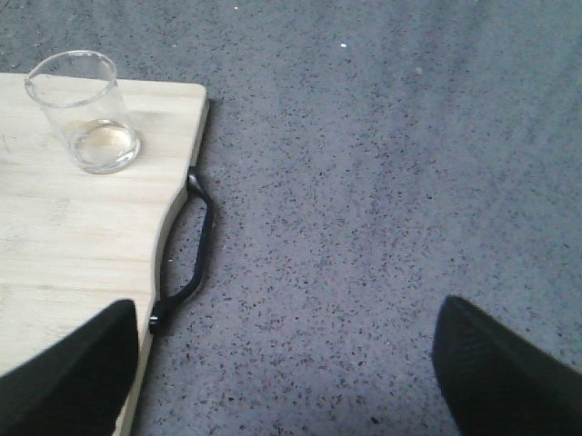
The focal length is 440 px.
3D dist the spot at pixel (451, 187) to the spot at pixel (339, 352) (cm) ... 14.5
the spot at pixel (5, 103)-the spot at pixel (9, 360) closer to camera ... spot at pixel (9, 360)
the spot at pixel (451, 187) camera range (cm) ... 31.2
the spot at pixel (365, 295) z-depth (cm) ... 26.2
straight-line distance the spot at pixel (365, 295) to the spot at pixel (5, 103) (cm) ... 28.7
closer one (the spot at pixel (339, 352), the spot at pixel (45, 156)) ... spot at pixel (339, 352)
